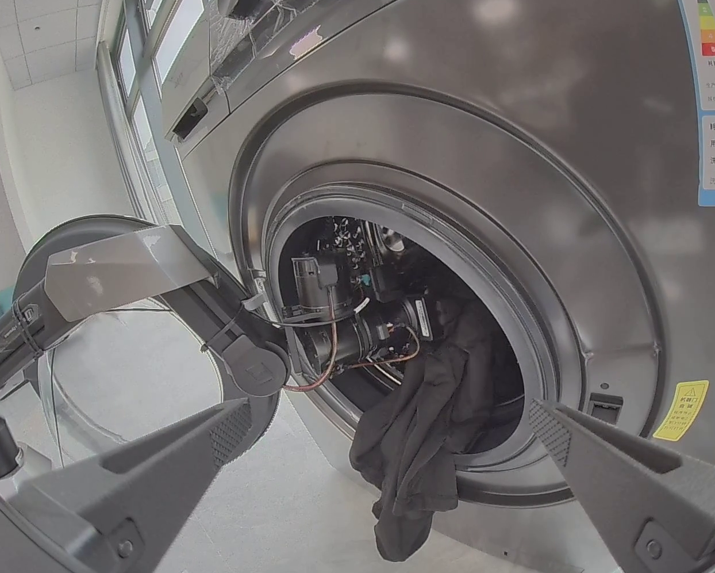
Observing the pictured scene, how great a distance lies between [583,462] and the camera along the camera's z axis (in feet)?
0.217

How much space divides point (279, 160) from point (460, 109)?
160 millimetres

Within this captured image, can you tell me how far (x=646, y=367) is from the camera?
0.117m

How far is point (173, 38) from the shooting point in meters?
1.446

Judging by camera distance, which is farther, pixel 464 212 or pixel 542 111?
pixel 464 212

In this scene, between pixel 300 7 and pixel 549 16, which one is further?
pixel 300 7

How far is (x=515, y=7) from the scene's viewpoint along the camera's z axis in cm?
7.7

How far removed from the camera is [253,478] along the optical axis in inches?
27.49

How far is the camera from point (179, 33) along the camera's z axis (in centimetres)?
137.9

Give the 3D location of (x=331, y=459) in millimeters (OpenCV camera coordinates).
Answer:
(-59, 377, 613)

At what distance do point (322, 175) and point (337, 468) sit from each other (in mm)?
653

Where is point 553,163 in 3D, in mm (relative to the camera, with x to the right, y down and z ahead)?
(84, -52, 105)

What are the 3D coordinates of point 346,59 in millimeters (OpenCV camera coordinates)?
(-8, -126, 139)

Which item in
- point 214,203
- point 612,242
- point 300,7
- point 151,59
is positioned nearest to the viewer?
point 612,242

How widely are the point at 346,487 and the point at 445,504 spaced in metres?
0.414

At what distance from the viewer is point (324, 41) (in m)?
0.138

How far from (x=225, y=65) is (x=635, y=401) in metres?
0.379

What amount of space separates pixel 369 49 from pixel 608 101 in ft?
0.386

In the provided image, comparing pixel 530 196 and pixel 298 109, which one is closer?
pixel 530 196

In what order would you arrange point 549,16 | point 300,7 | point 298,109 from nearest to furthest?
point 549,16 → point 300,7 → point 298,109

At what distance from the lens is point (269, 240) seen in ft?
1.003

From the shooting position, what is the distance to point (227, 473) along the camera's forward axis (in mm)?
731

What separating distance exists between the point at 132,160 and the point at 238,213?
3.560m
